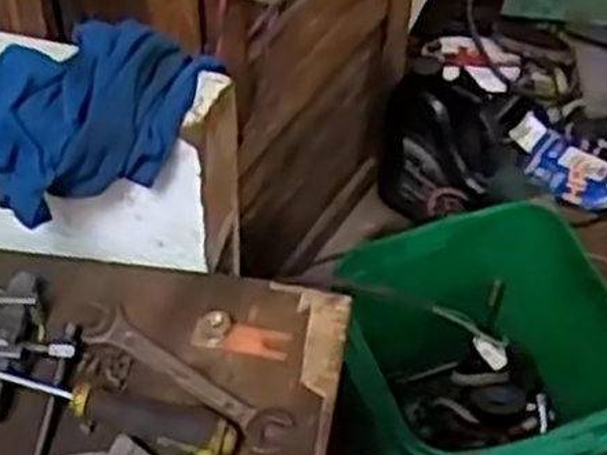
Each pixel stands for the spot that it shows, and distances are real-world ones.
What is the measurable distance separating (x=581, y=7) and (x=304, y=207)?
1.438 ft

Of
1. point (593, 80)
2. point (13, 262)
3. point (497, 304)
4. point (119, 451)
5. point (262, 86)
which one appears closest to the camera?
point (119, 451)

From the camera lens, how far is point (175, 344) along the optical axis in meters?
0.61

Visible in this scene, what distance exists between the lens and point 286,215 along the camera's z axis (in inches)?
49.89

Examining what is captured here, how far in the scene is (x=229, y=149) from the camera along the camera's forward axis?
62.8 centimetres

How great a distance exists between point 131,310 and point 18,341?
0.232ft

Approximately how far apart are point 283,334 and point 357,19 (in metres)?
0.64

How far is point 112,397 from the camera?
0.56 meters

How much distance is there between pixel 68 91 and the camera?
0.57m

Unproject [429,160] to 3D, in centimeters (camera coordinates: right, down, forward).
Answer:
(15.8, -8.4, 135.7)

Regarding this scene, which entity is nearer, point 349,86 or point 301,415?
point 301,415

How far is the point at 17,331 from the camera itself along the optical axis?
596mm

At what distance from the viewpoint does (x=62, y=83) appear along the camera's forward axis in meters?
0.57

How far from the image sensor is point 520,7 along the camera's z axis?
4.627 ft

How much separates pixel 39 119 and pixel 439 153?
84.2cm

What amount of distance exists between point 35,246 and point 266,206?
0.57 m

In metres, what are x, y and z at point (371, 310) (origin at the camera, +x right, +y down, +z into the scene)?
(0.077, 0.094, 1.197)

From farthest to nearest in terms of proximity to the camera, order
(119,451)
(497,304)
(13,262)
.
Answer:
(497,304) > (13,262) > (119,451)

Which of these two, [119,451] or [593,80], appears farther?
[593,80]

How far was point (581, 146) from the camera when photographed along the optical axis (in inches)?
56.22

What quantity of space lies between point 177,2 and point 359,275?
0.38m

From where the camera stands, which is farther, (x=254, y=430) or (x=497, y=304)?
(x=497, y=304)

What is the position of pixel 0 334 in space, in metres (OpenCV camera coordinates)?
(-0.172, 0.060, 0.590)
